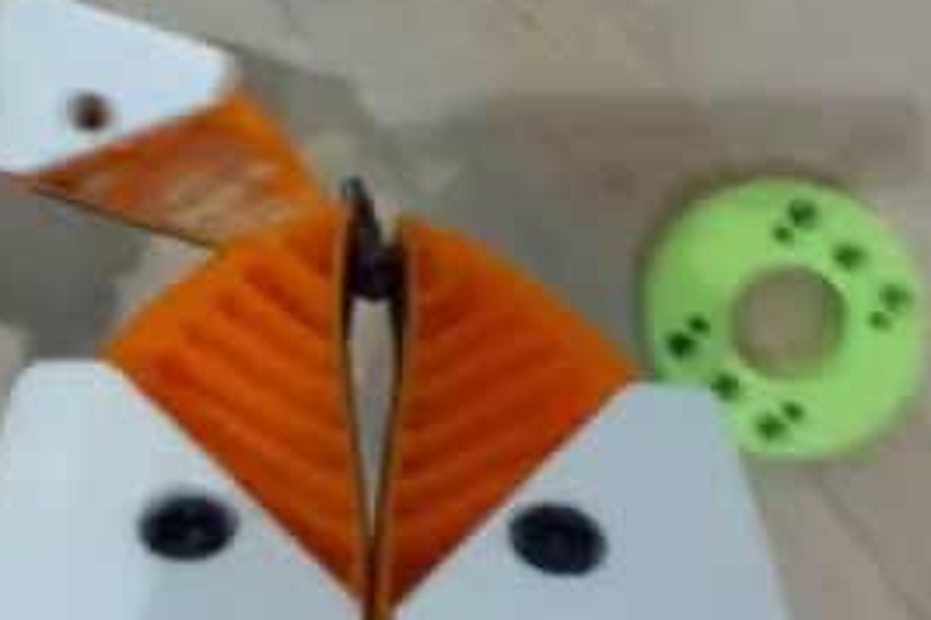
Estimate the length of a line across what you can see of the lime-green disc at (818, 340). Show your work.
True size ≈ 9.4 cm
Edges: (679, 218), (900, 412)
Size in the image = √((900 − 679)² + (412 − 218)²) = 294 px
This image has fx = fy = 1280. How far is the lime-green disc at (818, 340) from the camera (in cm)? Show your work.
Distance = focal length × true size ÷ size in the image = 1280 × 9.4 ÷ 294 = 40.9 cm
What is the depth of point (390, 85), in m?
0.446
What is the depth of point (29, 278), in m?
0.464
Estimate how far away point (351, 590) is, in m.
0.114
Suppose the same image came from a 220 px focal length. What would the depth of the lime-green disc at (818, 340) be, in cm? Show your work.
Distance = focal length × true size ÷ size in the image = 220 × 9.4 ÷ 294 = 7.0 cm
